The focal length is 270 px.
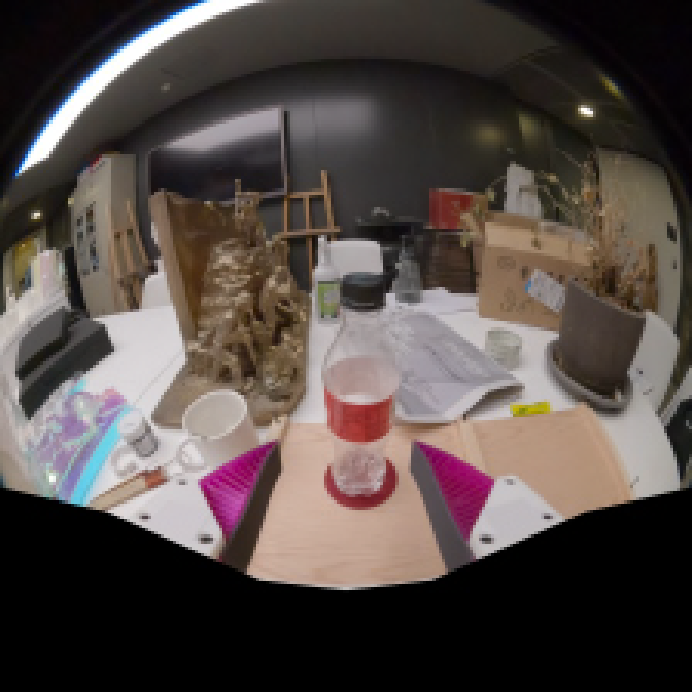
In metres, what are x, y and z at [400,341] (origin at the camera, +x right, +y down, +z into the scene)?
(0.115, -0.007, 0.588)

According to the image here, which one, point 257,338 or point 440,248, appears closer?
point 257,338

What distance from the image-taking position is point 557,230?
1.935ft

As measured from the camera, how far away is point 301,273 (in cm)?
231.2

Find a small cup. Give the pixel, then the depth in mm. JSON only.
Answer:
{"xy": [505, 347], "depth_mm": 465}

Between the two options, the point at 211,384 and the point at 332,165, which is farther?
the point at 332,165

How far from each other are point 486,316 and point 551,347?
26.0 centimetres

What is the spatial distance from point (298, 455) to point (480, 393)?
0.285 meters

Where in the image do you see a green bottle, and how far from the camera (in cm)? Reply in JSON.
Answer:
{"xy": [325, 288], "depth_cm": 66.5}

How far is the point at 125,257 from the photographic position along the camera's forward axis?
188.9cm

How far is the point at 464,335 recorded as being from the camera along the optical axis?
2.048ft

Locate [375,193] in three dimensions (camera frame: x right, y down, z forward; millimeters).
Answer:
(232, -1271, 2006)

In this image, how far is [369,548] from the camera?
0.722 feet

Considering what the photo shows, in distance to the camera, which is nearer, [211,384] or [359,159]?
[211,384]

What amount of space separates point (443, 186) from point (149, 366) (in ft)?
7.859

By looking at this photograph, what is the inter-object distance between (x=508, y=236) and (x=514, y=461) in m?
0.599

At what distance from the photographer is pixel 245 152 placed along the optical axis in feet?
5.666

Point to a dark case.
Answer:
(66,350)

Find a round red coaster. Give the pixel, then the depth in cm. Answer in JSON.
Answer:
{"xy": [362, 502], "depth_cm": 26.9}

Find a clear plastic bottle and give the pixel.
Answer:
[362,384]

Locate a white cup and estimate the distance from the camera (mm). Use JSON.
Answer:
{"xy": [217, 421], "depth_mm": 339}

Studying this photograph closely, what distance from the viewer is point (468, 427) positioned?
342mm

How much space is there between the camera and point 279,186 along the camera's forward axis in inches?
74.73
